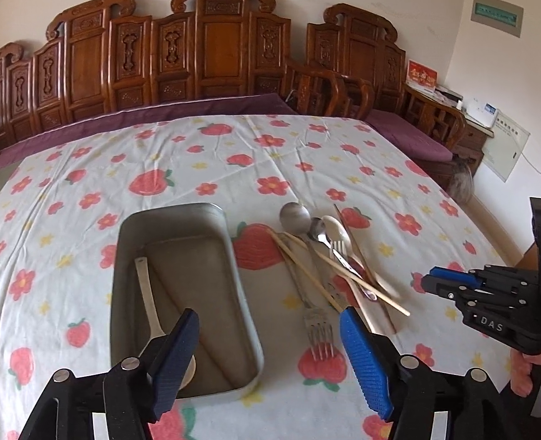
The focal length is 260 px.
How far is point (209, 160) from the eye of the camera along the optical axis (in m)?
0.47

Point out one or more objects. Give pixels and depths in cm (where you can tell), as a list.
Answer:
- steel fork (315,326): 23.5 cm
- steel spoon (295,217): 35.1 cm
- grey metal tray (240,298)

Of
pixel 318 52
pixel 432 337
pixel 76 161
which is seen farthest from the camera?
pixel 318 52

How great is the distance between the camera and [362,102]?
0.84 meters

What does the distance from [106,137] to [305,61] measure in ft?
3.68

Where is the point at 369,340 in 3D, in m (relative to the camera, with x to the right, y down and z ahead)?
(0.038, 0.045, 0.085)

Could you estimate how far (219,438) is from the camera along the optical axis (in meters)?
0.15

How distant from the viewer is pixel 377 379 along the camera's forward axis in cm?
6.7

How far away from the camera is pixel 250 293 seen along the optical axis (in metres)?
0.27

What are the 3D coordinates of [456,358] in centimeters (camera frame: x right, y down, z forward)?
(23.3, 16.4, 22.1)

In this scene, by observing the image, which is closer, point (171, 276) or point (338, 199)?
point (171, 276)

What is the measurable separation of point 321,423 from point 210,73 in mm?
1357

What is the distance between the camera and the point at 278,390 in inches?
7.72

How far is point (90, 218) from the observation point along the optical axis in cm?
33.0

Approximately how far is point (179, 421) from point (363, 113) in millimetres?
1000

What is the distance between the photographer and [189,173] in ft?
1.43

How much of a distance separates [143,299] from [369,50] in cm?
166.4

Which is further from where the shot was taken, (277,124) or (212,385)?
(277,124)
